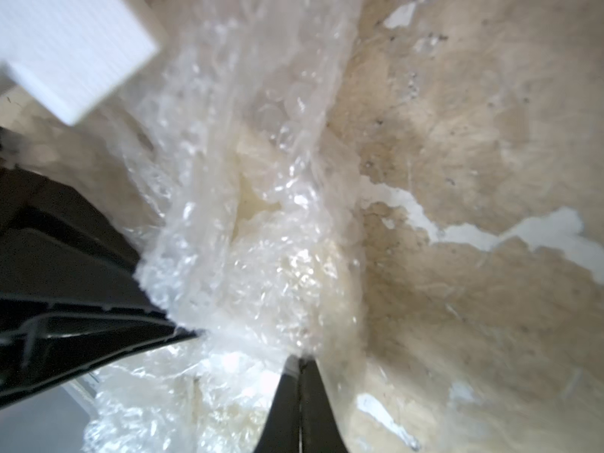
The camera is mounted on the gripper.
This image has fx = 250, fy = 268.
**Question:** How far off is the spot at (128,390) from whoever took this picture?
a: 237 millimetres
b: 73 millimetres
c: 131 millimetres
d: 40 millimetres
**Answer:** c: 131 millimetres

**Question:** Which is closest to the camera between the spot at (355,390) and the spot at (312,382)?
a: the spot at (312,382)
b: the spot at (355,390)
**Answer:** a: the spot at (312,382)

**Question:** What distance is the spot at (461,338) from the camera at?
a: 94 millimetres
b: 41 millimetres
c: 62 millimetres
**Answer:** a: 94 millimetres

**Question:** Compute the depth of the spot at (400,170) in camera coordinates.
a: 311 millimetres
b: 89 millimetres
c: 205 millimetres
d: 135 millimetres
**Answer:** b: 89 millimetres

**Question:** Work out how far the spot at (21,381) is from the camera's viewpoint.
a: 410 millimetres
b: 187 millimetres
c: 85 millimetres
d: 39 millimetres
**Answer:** c: 85 millimetres

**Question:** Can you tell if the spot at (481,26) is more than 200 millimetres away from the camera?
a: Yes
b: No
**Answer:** b: No

